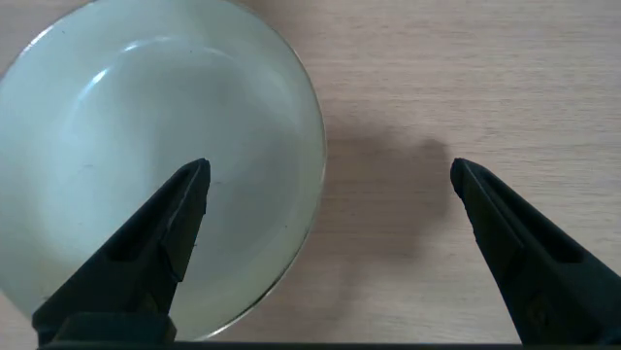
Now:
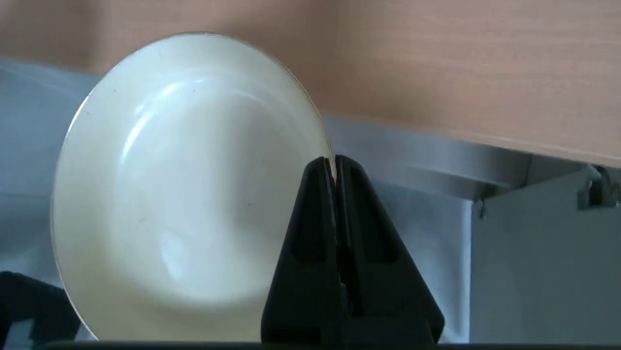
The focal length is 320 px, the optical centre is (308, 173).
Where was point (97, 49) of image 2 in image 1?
out of view
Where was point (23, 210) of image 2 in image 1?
out of view
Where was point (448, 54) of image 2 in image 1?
[407, 275]
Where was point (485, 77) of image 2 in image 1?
[465, 307]
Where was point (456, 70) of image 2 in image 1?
[423, 300]
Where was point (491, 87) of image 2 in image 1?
[476, 322]
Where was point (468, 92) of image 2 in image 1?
[446, 335]
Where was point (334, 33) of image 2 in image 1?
[233, 250]
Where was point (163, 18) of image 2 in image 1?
out of view
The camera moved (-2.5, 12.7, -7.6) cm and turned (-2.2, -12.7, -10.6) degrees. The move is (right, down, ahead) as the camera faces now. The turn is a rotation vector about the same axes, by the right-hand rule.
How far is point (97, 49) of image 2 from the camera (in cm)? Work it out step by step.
Same point in image 1: out of view, so can't triangulate
Depth ≈ 28.9 cm
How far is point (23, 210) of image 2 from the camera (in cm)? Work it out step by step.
Same point in image 1: out of view, so can't triangulate
Depth ≈ 61.1 cm
